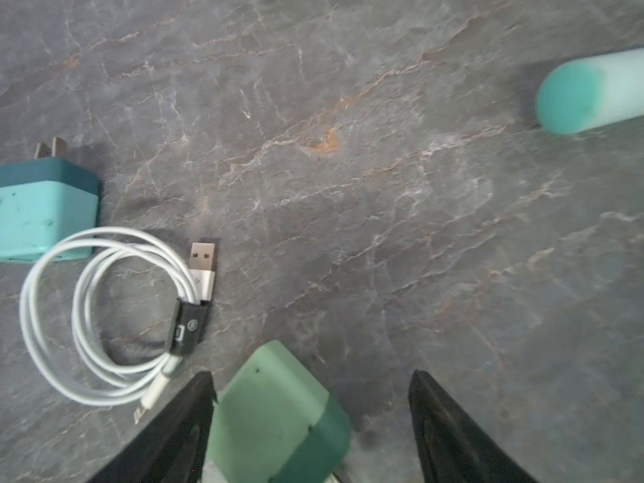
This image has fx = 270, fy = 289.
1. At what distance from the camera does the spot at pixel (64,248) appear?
Roughly 10.7 centimetres.
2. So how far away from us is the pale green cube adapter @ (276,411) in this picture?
It's 9.9 centimetres away.
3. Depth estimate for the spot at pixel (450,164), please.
The depth is 13.6 centimetres.
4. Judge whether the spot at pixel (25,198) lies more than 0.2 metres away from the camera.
No
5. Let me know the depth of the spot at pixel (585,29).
Roughly 14.3 centimetres from the viewpoint.
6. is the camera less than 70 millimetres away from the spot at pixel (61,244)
No
